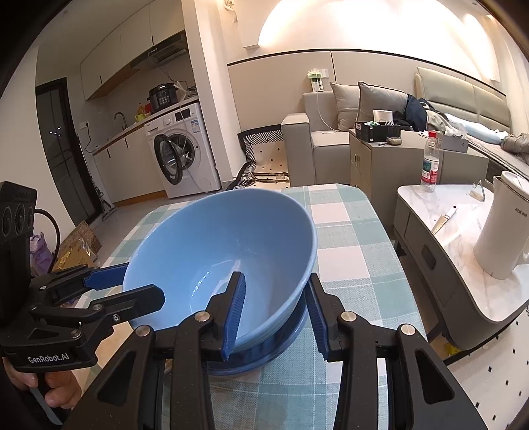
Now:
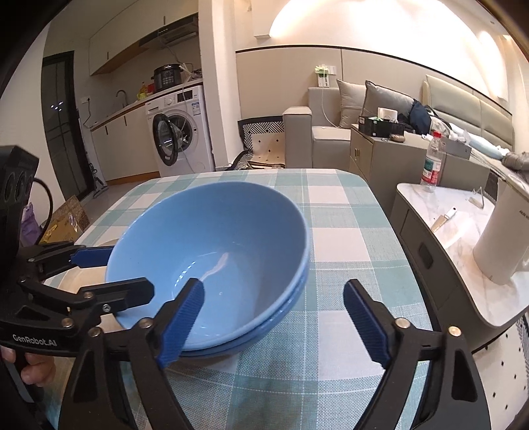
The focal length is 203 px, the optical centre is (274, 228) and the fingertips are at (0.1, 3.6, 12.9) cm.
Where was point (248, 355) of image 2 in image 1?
[268, 367]
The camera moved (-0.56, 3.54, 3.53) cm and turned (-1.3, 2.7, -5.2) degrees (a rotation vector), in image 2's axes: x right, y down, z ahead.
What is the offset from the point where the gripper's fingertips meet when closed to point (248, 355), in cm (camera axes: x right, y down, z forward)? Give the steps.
Match in image 1: (268, 367)
Lens distortion: too large to triangulate
Estimated depth ≈ 16.2 cm
Right of the camera ≈ -2.4 cm
Down from the camera ≈ 11.9 cm
Offset = (right, down, depth) - fingertips = (-2.4, 11.9, 16.2) - (0.1, 3.6, 12.9) = (-2.5, 8.3, 3.3) cm
Between the fingers? no
